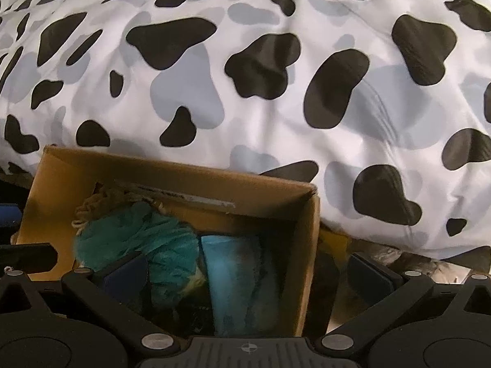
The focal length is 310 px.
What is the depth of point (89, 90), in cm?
29.2
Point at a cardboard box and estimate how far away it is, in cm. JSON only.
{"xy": [219, 202], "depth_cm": 26.2}
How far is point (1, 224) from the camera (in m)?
0.181
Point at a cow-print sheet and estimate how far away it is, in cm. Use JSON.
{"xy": [406, 76], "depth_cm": 23.2}
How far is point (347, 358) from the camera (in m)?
0.050
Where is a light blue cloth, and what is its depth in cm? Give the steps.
Position in the image: (242, 283)
Edges: (209, 289), (275, 278)
Size in pixels = √((275 − 209)² + (289 − 278)²) = 67 px
Real size ≈ 6.2 cm
Distance from the camera = focal length × real size / size in pixels = 310 × 6.2 / 67 = 28.7 cm
